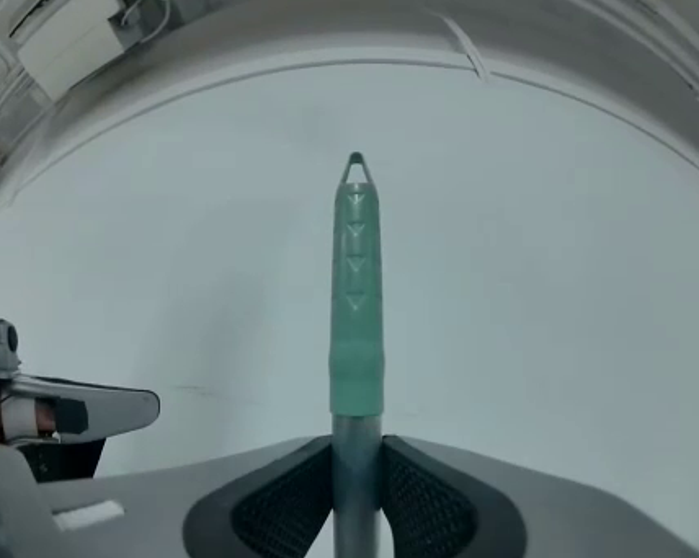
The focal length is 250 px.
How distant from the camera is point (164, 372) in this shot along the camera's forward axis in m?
0.369

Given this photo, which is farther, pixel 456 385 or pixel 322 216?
pixel 322 216

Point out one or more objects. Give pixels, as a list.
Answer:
- broom [356, 314]

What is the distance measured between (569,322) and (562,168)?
1.358ft

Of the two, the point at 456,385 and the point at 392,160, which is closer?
the point at 456,385

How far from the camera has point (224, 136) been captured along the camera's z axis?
2.012 feet

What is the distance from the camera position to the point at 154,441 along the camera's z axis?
0.319 m

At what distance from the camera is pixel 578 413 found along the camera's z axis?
27.5 cm

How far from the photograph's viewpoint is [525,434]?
10.91 inches

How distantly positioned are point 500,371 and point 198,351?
0.499 m

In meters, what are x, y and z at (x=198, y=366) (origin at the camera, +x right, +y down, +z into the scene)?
(-0.260, 0.140, 0.368)

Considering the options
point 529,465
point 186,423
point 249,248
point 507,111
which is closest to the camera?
point 529,465

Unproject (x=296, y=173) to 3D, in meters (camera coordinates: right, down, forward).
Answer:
(-0.113, -0.226, 0.516)

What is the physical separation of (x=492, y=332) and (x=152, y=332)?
61.1cm

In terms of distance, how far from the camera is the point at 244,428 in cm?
32.2

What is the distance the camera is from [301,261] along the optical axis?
427 mm

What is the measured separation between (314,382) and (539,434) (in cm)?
36.9

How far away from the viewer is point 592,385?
289mm
